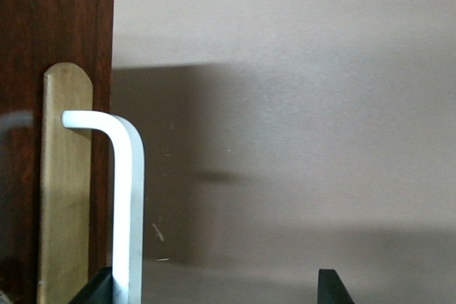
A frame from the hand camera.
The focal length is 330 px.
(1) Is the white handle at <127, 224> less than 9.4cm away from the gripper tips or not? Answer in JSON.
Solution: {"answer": true}
